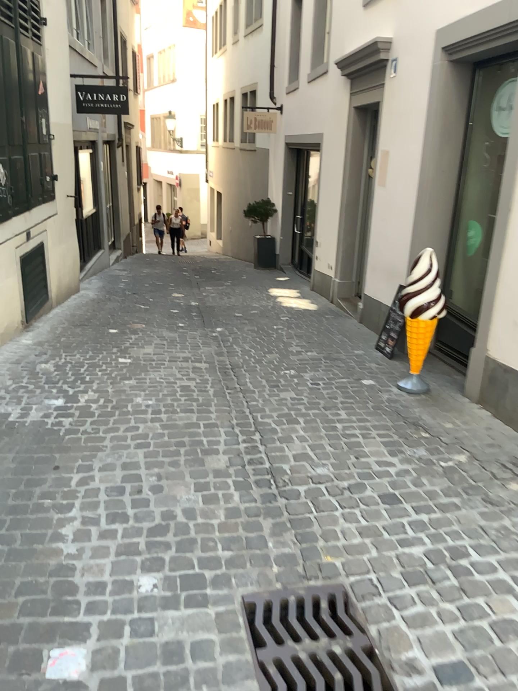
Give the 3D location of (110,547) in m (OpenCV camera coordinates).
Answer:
(-0.56, 0.77, 2.16)

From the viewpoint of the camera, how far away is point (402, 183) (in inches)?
192

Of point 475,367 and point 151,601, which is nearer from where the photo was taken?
point 151,601

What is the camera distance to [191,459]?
2844mm

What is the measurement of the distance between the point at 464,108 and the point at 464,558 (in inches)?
139

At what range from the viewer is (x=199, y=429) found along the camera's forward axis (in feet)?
10.4

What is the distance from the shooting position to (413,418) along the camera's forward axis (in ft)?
11.1

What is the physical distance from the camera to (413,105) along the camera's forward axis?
4672mm

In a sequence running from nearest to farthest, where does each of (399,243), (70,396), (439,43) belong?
(70,396)
(439,43)
(399,243)

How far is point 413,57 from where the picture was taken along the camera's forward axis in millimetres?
4652

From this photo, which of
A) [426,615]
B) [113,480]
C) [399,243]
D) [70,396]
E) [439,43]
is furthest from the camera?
[399,243]

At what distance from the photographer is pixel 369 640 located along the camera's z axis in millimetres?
1805

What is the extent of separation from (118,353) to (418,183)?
272cm

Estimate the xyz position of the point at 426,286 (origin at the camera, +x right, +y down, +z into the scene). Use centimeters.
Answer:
(108, -37, 372)

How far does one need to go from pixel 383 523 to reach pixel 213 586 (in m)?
0.75

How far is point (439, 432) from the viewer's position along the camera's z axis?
126 inches

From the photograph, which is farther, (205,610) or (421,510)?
(421,510)

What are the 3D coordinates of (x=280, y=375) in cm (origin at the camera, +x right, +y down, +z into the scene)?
(15, 23, 421)

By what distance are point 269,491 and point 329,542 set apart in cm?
42

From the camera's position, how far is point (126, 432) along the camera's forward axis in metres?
3.12

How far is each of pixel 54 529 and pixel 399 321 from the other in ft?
11.0

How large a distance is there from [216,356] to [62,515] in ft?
7.98

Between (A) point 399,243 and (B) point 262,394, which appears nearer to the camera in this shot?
(B) point 262,394
